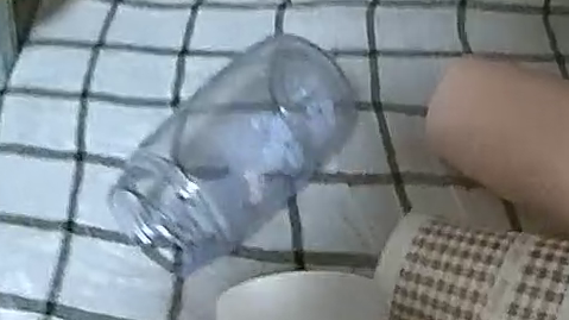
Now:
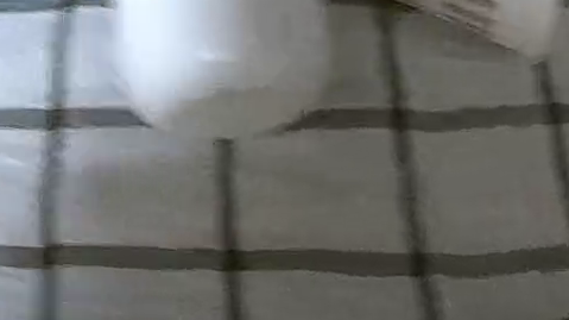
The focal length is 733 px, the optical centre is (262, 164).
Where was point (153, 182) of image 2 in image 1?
out of view
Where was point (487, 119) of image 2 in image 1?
out of view
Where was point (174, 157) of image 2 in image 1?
out of view
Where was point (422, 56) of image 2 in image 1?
out of view
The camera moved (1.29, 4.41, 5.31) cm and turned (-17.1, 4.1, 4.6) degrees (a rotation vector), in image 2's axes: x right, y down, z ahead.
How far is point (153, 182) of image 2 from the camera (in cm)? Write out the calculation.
Match in image 1: out of view, so can't triangulate
Depth by eye ≈ 23.9 cm
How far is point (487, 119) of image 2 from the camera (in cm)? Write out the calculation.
Match in image 1: out of view, so can't triangulate
Depth by eye ≈ 24.3 cm
